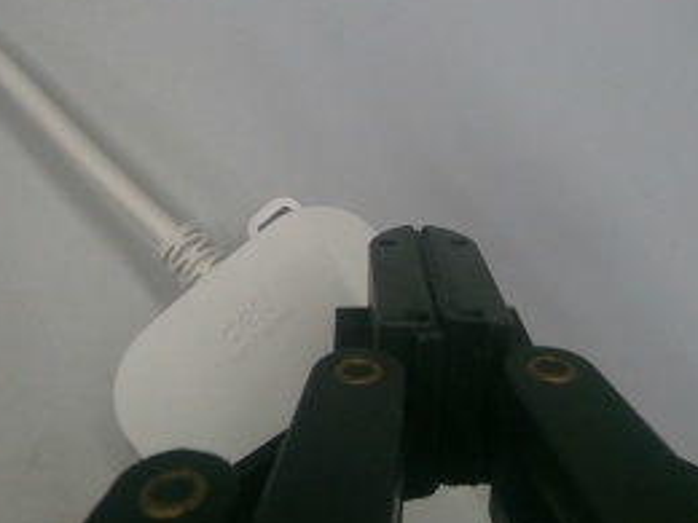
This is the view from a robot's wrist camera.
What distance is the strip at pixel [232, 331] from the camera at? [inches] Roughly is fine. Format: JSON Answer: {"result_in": 5}
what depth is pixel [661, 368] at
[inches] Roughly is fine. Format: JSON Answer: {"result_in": 6}
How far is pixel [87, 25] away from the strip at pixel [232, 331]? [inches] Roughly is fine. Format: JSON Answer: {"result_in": 4}
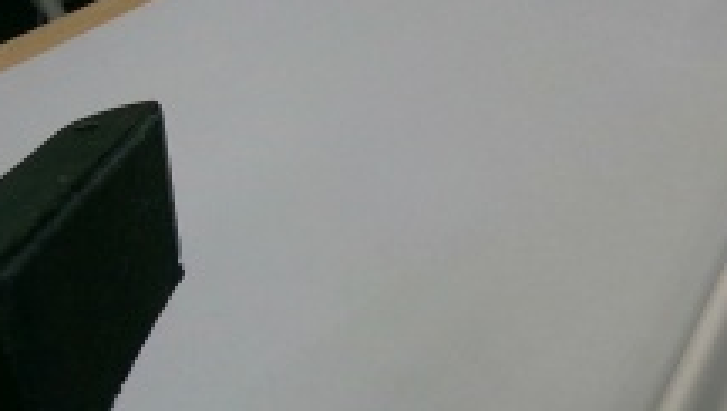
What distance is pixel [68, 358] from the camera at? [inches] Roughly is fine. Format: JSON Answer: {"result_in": 3}
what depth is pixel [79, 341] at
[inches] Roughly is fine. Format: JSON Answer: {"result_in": 3}
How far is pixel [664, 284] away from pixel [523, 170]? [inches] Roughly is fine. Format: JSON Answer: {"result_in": 3}
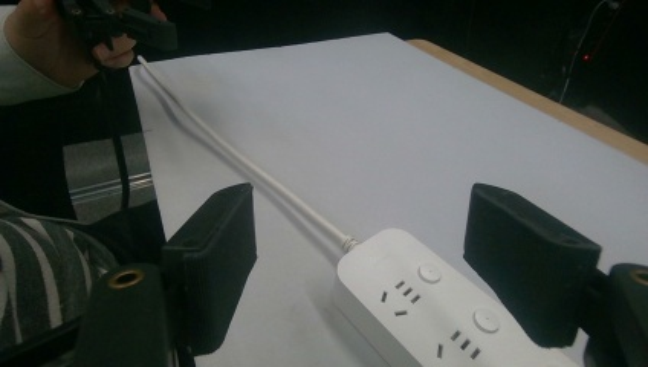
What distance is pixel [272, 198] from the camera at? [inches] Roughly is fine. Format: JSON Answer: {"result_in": 12}
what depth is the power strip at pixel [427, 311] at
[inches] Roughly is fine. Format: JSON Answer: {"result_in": 8}
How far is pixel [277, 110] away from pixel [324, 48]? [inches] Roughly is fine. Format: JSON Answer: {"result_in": 10}
